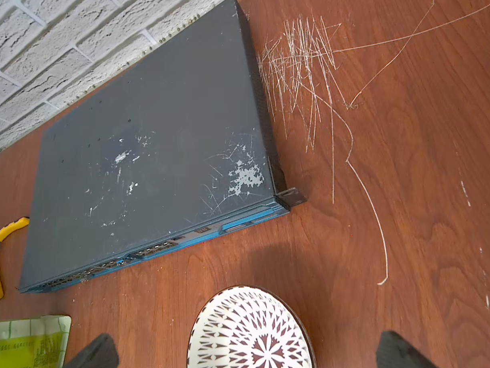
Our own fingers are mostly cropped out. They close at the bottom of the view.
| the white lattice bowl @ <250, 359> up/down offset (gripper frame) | down: 6 in |
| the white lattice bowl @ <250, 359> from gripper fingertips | 7 in |
